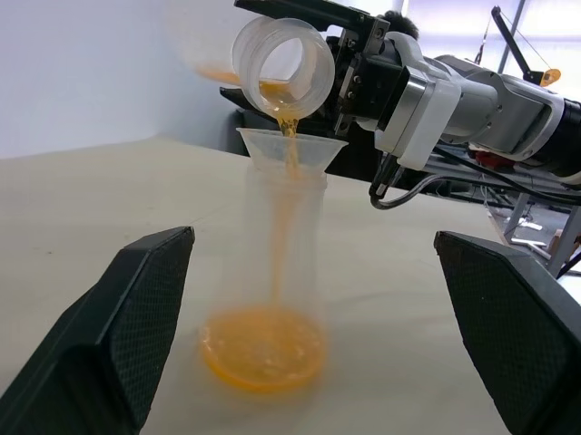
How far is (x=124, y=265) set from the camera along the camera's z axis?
0.231 ft

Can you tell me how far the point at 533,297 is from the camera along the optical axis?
0.210 feet

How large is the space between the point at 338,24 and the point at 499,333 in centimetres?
16.8

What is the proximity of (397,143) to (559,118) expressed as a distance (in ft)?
0.483

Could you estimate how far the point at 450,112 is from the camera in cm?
18.6

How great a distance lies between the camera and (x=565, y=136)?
0.853ft

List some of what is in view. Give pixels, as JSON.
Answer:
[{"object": "small clear funnel", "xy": [288, 143]}, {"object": "shallow orange pool", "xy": [264, 348]}]

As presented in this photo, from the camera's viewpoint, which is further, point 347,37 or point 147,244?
point 347,37

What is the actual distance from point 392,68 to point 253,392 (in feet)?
0.672

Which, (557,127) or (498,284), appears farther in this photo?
(557,127)

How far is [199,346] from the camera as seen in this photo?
0.247m

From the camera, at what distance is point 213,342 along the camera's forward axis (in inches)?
9.84

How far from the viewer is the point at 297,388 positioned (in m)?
0.226

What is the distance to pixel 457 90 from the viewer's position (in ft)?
0.607

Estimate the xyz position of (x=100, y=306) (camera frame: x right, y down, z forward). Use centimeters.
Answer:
(-3.3, 1.5, 6.1)

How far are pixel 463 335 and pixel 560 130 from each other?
25.1 cm

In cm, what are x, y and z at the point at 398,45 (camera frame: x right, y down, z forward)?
(6.0, -9.7, 19.9)
